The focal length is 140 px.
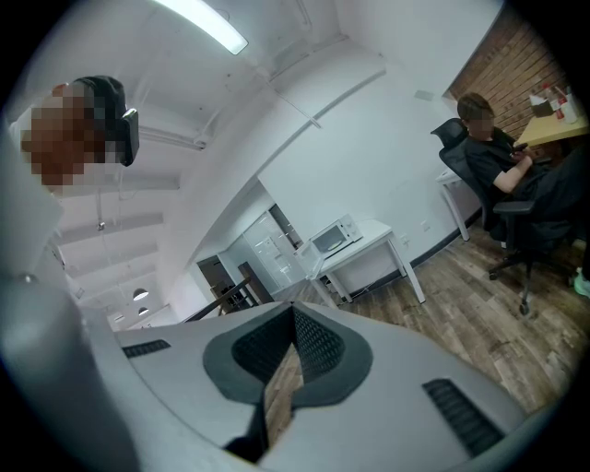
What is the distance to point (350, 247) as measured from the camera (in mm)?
1186

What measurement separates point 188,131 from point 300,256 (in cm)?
275.4

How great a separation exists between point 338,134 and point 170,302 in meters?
7.956

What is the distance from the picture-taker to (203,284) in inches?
159.72

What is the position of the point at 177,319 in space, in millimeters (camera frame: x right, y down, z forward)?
(-4938, 3503, 4453)

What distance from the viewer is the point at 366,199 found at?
145.8 centimetres

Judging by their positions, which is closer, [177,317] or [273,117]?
[273,117]

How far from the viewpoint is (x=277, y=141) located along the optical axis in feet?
5.378

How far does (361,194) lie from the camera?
1.464m

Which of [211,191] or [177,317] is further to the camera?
[177,317]

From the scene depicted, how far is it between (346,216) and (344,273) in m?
0.893

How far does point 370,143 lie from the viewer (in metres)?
1.297

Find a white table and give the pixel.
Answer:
(376,230)

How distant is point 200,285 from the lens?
3.956 m

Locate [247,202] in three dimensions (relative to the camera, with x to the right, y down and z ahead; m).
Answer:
(-1.399, -1.079, 4.120)

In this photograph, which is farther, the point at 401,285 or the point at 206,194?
the point at 206,194

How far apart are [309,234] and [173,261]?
4.415 meters

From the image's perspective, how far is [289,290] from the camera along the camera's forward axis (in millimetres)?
4230
